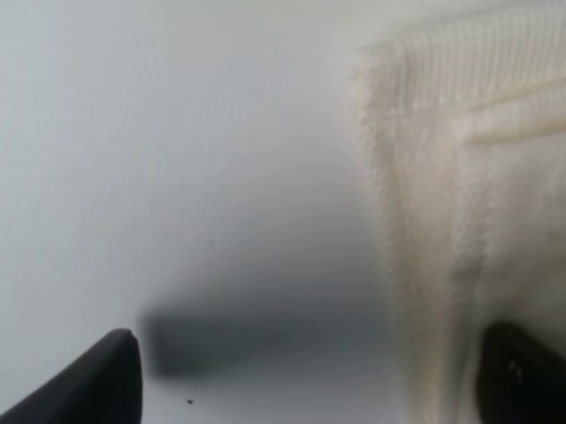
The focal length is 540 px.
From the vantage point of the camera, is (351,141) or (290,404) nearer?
(351,141)

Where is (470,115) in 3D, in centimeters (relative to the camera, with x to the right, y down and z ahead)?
(3.7, -1.9, 10.7)

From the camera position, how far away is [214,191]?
115 mm

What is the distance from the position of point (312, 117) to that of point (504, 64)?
0.124ft

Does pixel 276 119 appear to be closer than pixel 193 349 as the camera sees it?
Yes

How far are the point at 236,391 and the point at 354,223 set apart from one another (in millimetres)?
54

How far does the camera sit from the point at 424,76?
0.10m

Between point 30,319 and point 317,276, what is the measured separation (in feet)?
0.23

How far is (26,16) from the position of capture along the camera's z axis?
0.10 m

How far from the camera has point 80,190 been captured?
11.6 centimetres

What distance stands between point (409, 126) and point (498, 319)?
0.05m

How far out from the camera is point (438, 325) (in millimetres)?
125

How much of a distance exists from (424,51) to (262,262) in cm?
5.6

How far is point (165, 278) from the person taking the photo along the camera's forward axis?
4.88 inches

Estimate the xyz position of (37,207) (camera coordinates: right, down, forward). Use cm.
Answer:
(-5.3, 0.0, 11.8)

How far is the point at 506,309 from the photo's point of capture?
12.1 centimetres

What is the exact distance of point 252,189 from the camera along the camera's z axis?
11.5cm

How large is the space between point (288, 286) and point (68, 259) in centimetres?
5.0

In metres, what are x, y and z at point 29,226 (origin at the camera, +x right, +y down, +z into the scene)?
(-0.056, 0.004, 0.120)

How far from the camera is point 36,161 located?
114 mm

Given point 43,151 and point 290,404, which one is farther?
point 290,404
